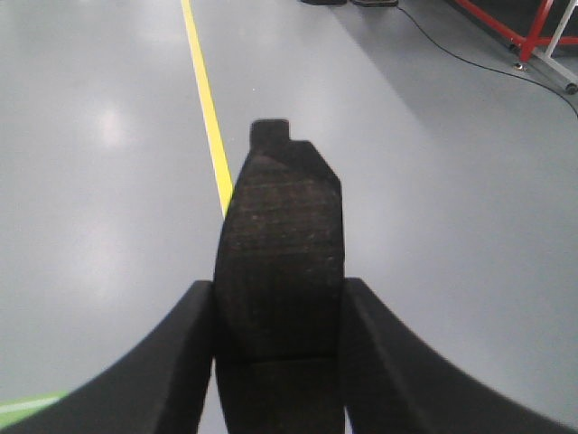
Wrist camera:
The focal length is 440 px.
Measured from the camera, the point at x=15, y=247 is 4.6 feet away.
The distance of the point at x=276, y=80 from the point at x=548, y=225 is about 4.7 feet.
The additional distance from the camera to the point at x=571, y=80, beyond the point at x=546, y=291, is 3.5 feet.
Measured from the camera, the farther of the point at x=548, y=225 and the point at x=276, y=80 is the point at x=276, y=80.
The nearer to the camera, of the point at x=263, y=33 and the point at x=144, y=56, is the point at x=144, y=56.
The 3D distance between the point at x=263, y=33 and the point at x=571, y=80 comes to 5.9 feet.
